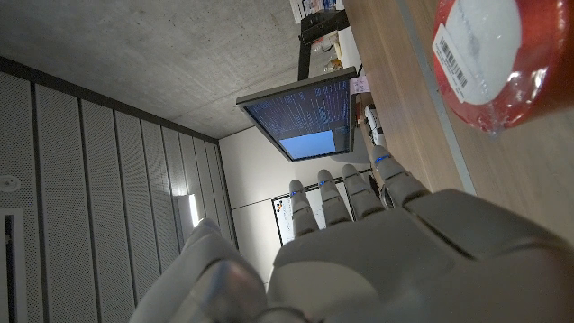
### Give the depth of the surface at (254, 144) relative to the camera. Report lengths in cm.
The camera's distance to the surface at (254, 144) comes out to 254 cm.

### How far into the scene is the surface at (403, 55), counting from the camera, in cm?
The picture puts the surface at (403, 55) at a depth of 30 cm.

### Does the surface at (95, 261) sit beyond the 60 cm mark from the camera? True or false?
true

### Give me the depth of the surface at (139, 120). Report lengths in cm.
Judging by eye, the surface at (139, 120) is 165 cm from the camera.

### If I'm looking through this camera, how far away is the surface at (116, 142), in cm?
The depth of the surface at (116, 142) is 142 cm.

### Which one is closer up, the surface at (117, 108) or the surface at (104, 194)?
Between the surface at (117, 108) and the surface at (104, 194), the one that comes first in depth is the surface at (104, 194).

